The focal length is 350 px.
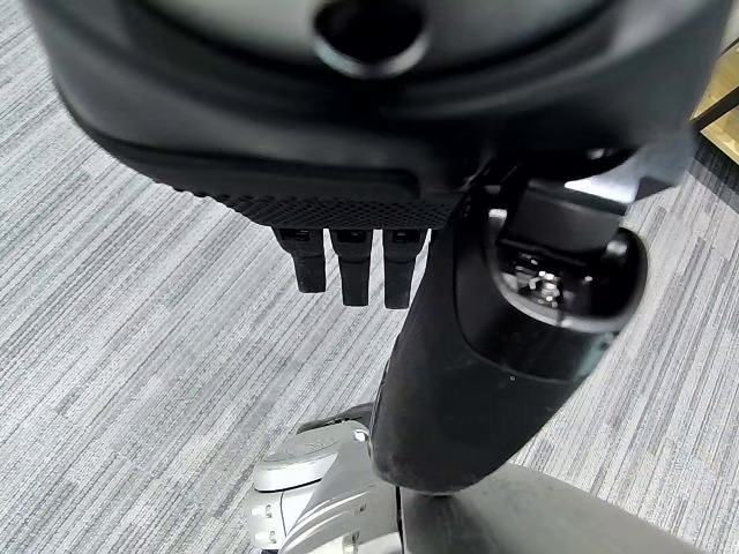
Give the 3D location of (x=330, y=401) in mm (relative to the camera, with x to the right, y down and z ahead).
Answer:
(-91, 184, 580)

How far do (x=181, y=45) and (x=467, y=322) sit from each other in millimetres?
58

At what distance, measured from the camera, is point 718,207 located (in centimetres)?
95.6

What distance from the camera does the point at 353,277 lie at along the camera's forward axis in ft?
0.585

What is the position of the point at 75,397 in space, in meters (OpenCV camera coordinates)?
(-0.453, 0.156, 0.507)

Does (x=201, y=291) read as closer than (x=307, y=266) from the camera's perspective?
No

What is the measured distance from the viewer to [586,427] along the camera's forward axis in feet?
2.305

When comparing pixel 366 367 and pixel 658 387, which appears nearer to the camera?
pixel 366 367

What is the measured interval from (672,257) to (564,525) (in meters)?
1.038

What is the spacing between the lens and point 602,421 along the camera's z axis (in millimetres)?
717

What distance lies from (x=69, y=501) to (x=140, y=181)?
487 millimetres

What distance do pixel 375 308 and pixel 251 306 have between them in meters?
0.210

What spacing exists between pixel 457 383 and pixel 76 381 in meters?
0.651

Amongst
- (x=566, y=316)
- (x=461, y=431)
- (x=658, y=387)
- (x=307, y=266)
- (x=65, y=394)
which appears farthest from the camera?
(x=658, y=387)

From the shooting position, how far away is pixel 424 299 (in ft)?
0.247

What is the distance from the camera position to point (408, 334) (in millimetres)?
84

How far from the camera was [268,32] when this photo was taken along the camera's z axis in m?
0.041

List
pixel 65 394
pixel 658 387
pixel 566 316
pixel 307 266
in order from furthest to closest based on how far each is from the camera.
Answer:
pixel 658 387 > pixel 65 394 > pixel 307 266 > pixel 566 316

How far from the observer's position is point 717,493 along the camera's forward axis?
767mm

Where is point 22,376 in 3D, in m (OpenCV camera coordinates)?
(-0.524, 0.125, 0.497)

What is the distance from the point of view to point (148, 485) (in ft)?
1.674

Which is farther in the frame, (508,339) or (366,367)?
(366,367)

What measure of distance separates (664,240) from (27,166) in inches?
51.36
